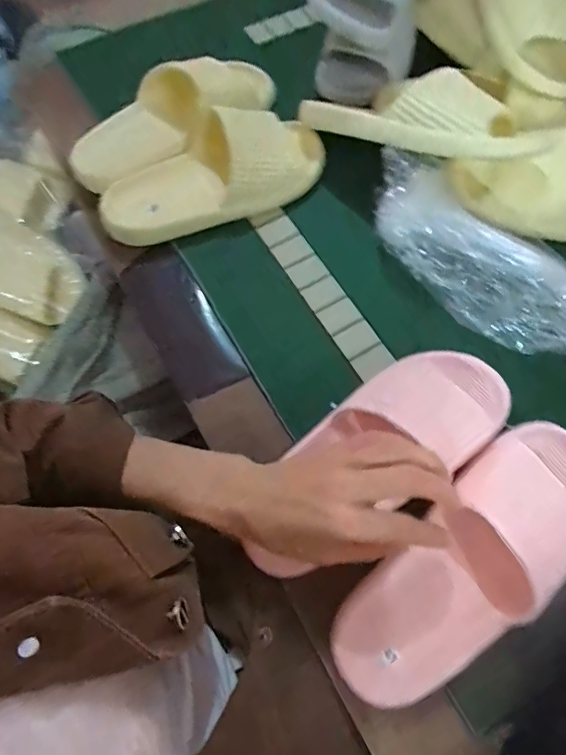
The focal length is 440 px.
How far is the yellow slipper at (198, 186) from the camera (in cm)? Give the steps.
Opposite edges: (98, 207), (322, 143)
Physical size parallel to the image plane ~ 24.6 cm
Size in pixels = sqrt((322 - 98)**2 + (207 - 143)**2) = 233 px
Distance from the camera = focal length * physical size / size in pixels = 440 * 24.6 / 233 = 46.5 cm
